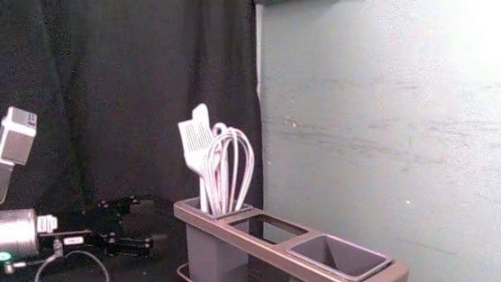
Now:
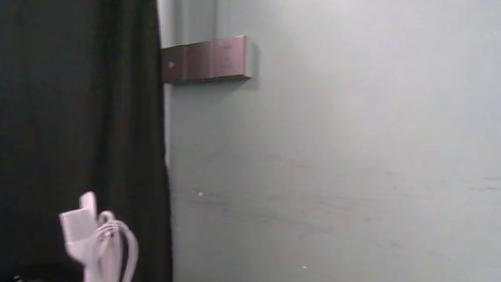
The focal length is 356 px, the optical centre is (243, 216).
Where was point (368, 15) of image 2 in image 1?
out of view
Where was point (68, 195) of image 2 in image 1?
[166, 128]
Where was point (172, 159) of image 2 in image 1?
[263, 89]
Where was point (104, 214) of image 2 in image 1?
[217, 127]
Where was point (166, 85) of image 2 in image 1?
[258, 5]
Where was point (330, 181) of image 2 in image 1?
[448, 103]
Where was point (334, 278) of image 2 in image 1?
[443, 214]
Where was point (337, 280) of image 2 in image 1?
[447, 216]
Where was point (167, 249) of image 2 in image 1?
[257, 183]
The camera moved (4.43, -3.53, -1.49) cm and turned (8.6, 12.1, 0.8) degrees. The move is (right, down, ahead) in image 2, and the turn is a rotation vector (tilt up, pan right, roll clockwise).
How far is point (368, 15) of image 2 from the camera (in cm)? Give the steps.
In image 1: out of view, so can't triangulate
Depth ≈ 66.3 cm
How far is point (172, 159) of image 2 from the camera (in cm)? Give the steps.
In image 1: (263, 89)
Lens distortion: small
Corrected for the turn = (263, 89) rotated by (-8.6, -12.1, -0.8) degrees = (187, 146)
Disparity in x = 187 - 172 = 15 px
Pixels from centre = 187 - 243 = -56 px
Depth = (focal length · move right - pixels from centre · move ahead) / disparity = (356 · 4.43 - (-56) · (-1.49)) / 15 = (1577.08 - 83.44) / 15 = 1493.64 / 15 = 99.6 cm
